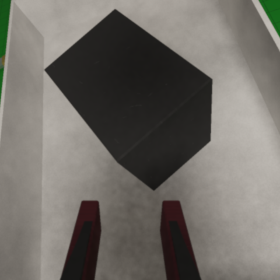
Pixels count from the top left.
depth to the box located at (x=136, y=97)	4.2 in
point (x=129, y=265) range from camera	6.0 in
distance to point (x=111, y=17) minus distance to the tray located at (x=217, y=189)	-1.0 in
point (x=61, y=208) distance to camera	7.1 in
